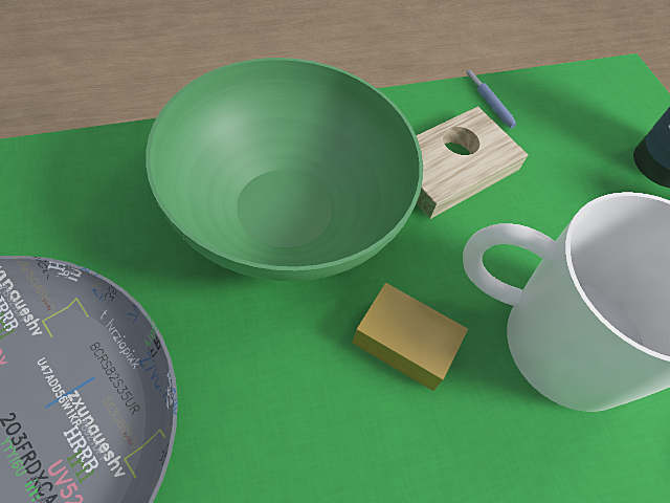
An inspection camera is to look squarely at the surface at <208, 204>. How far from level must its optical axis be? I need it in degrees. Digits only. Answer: 54
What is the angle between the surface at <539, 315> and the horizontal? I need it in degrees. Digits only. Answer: 87
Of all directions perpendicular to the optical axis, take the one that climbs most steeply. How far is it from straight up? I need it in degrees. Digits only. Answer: 58
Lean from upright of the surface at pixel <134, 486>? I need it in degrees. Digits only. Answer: 53
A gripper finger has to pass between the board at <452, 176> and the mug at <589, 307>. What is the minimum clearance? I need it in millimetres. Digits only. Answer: 50
